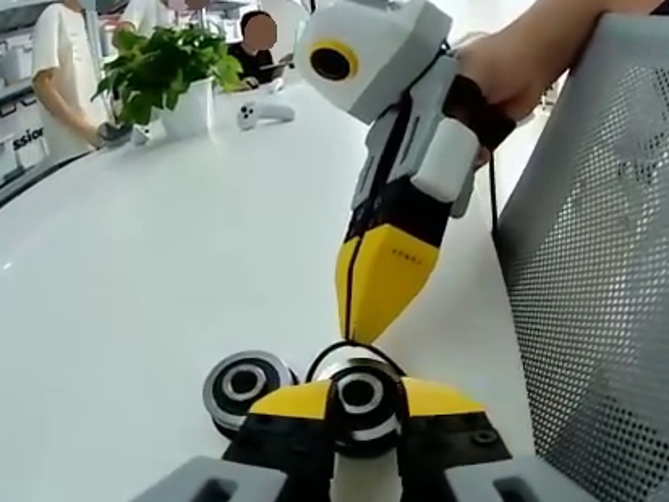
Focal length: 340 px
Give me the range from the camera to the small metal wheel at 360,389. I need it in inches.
Maybe 5.1 inches.
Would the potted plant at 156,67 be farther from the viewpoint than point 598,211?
Yes
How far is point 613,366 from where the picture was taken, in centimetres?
Approximately 11.1 centimetres.
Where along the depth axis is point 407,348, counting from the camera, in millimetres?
165 millimetres, roughly.
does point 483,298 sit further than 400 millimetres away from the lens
No
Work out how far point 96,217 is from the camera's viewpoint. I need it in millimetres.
Roughly 391 millimetres from the viewpoint.
